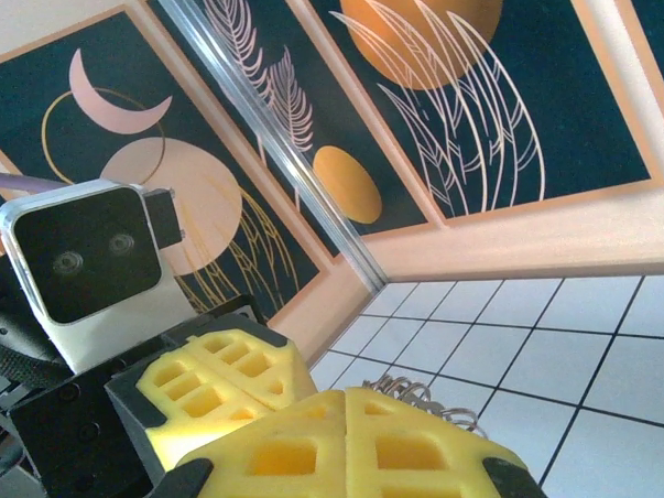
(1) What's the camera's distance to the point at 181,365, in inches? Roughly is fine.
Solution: 6
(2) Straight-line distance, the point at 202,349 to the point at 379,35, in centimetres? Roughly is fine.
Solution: 55
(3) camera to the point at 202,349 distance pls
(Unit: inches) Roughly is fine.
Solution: 6
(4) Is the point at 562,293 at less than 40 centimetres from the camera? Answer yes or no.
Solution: no
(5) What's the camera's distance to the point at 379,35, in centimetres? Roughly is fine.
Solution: 58
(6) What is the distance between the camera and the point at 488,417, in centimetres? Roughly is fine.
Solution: 48
